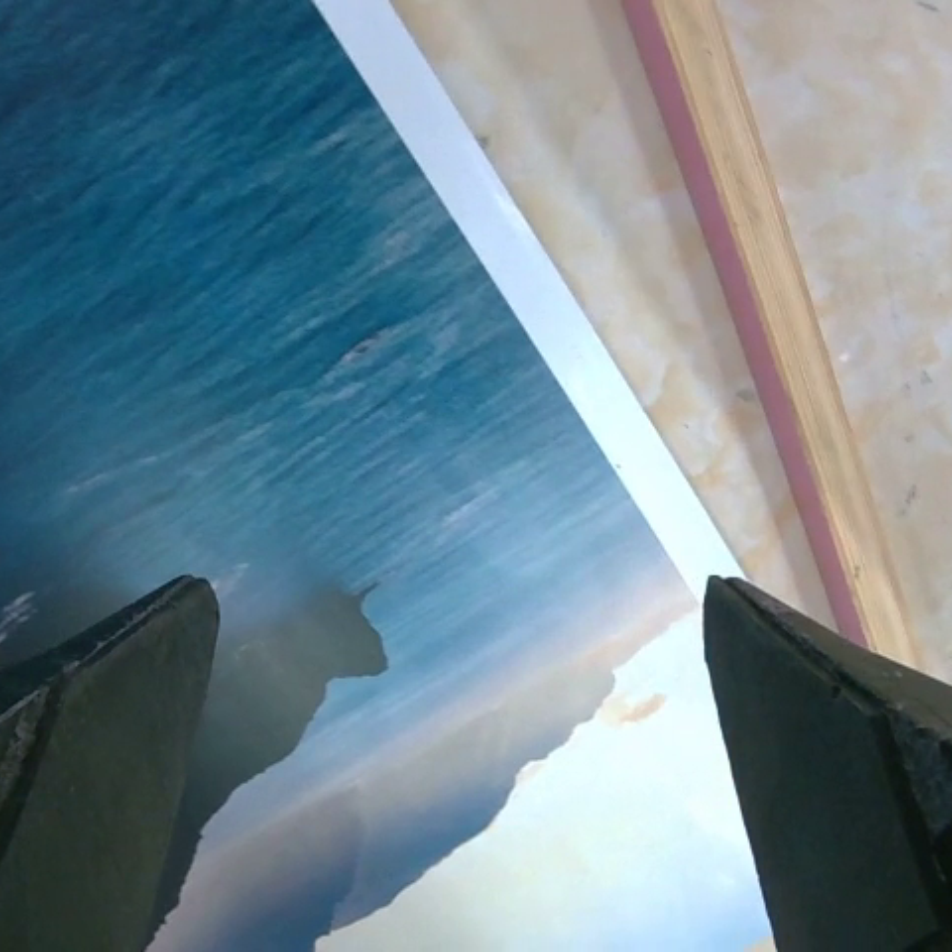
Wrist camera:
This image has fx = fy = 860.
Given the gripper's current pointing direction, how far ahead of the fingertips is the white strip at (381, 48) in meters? 0.146m
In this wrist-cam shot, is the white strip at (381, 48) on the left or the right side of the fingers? left
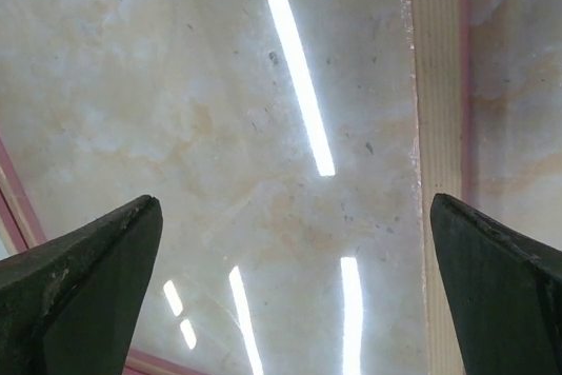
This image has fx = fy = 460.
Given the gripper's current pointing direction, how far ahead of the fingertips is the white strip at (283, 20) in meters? 0.079m
